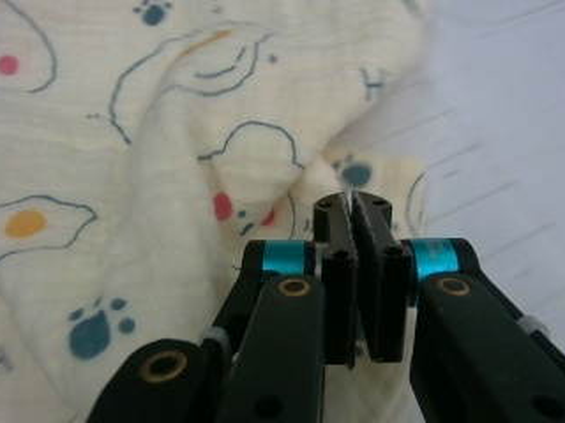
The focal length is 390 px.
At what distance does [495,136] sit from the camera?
0.151 m

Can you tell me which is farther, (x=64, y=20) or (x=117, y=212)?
(x=64, y=20)

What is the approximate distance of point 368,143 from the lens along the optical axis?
156mm

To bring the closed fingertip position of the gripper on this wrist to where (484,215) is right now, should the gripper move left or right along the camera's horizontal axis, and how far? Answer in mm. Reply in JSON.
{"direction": "right", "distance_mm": 57}

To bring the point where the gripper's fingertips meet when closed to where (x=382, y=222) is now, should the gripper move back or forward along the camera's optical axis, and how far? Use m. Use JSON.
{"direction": "back", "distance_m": 0.022}

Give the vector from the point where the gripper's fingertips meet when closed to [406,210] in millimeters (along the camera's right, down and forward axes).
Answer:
(27, -7, 21)

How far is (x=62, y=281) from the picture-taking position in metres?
0.124

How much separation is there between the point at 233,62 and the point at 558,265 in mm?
144

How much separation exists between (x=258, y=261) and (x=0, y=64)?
17.4cm

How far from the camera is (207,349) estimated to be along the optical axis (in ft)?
0.208

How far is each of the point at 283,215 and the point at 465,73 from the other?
0.366 feet

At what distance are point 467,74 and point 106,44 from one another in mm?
168

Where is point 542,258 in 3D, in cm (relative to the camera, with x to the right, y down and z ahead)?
(8.9, 1.6, 12.5)

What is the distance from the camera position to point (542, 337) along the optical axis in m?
0.059

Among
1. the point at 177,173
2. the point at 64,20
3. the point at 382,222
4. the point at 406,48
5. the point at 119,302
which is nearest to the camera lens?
the point at 382,222

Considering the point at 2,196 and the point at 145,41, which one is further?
the point at 145,41

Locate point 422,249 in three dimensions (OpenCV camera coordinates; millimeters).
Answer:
(30, 8, 80)

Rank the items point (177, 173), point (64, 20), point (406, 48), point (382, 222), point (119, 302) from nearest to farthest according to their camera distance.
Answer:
point (382, 222) → point (119, 302) → point (177, 173) → point (406, 48) → point (64, 20)

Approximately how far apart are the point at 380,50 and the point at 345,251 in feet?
0.383

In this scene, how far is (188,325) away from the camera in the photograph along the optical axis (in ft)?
0.347

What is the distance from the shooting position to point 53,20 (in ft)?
0.625

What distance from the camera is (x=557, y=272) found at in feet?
0.400

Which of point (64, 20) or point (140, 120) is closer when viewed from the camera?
point (140, 120)

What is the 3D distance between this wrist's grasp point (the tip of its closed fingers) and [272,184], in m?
0.033

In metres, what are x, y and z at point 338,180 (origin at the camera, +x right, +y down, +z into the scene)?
(0.020, -0.011, 0.138)

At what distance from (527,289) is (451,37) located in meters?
0.127

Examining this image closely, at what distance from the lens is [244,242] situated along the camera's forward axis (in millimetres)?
130
